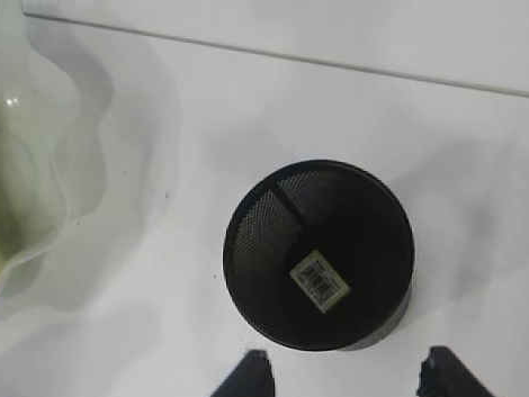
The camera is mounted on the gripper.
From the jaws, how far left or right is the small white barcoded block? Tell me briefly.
Estimate: 0.9 cm to the left.

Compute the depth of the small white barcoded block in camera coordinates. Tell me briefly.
The depth is 32.7 cm.

